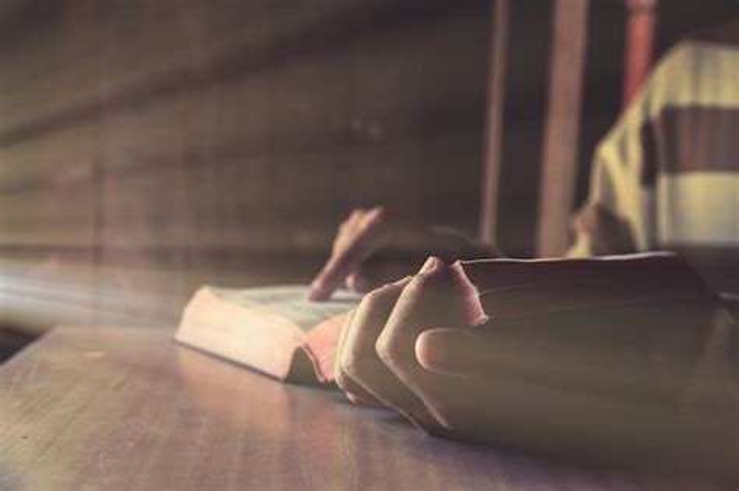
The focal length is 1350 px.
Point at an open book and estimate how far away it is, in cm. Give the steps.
Location: (476, 287)
Edges: (176, 339), (696, 278)
Size in pixels = sqrt((696 - 176)^2 + (339 - 278)^2) = 524 px
Physical size: about 26.0 cm
Distance = focal length * physical size / size in pixels = 1350 * 26.0 / 524 = 67.0 cm
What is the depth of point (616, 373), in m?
0.643
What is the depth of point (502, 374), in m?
0.631
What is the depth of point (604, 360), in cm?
64.5
